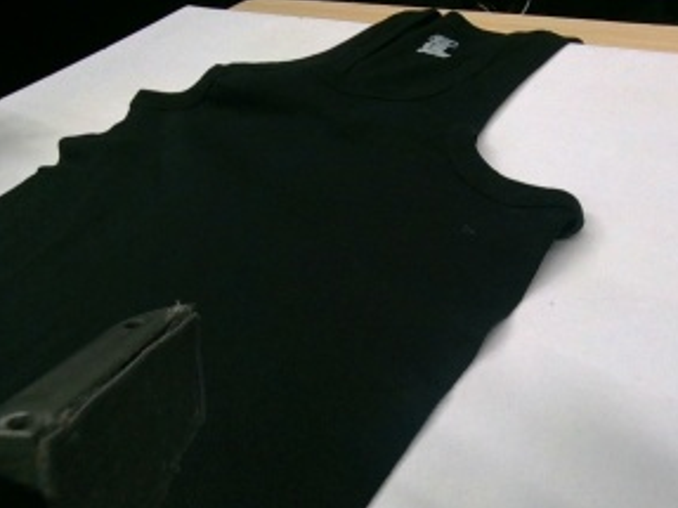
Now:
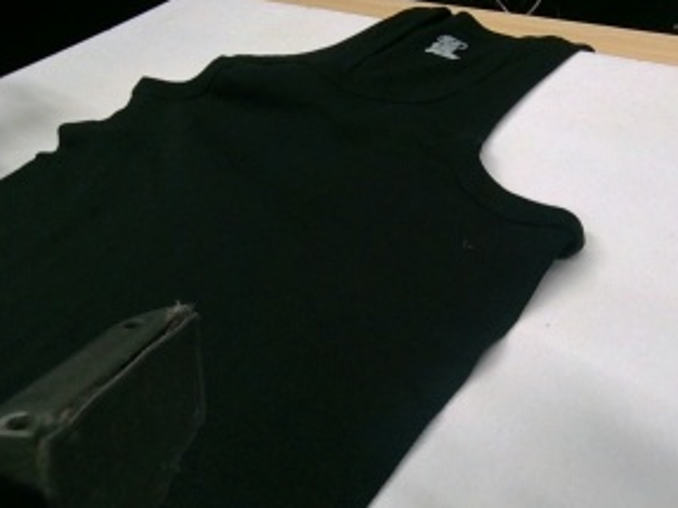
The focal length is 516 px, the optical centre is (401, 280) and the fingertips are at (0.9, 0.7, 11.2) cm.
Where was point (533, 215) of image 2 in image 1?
[531, 198]
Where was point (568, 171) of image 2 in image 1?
[563, 155]
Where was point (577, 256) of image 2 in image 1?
[577, 236]
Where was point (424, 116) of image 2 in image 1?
[419, 112]
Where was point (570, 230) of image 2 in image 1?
[569, 208]
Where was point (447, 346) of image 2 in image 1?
[453, 327]
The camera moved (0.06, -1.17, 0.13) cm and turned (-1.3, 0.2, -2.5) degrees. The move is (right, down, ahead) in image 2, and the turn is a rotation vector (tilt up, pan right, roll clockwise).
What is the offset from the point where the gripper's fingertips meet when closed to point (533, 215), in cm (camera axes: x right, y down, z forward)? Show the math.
In image 1: (531, 198)
Lens distortion: small
With the camera's turn undone = (531, 198) rotated by (1.3, -0.2, 2.5) degrees = (533, 192)
Disparity in y = 192 - 215 = -23 px
Pixels from centre = 192 - 280 = -88 px
Depth = (focal length * move down - pixels from centre * move ahead) / disparity = (516 * (-1.17) - (-88) * 0.13) / (-23) = (-603.72 - (-11.44)) / (-23) = -592.28 / (-23) = 25.8 cm
Right of the camera = (x - centre x) * depth / focal length = (533 - 401) * 25.8 / 516 = 6.6 cm
Down from the camera = (y - centre y) * depth / focal length = (215 - 280) * 25.8 / 516 = -3.2 cm
From the fingertips = (right, down, depth) - fingertips = (6.6, -3.2, 25.8) - (0.9, 0.7, 11.2) = (5.7, -3.9, 14.6) cm
Between the fingers? no
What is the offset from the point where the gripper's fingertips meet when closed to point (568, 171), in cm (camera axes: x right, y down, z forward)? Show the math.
In image 1: (563, 155)
Lens distortion: small
With the camera's turn undone = (563, 155) rotated by (1.3, -0.2, 2.5) degrees = (568, 150)
Disparity in y = 150 - 171 = -21 px
Pixels from centre = 150 - 280 = -130 px
Depth = (focal length * move down - pixels from centre * move ahead) / disparity = (516 * (-1.17) - (-130) * 0.13) / (-21) = (-603.72 - (-16.9)) / (-21) = -586.82 / (-21) = 27.9 cm
Right of the camera = (x - centre x) * depth / focal length = (568 - 401) * 27.9 / 516 = 9.0 cm
Down from the camera = (y - centre y) * depth / focal length = (171 - 280) * 27.9 / 516 = -5.9 cm
From the fingertips = (right, down, depth) - fingertips = (9.0, -5.9, 27.9) - (0.9, 0.7, 11.2) = (8.1, -6.6, 16.7) cm
Between the fingers? no
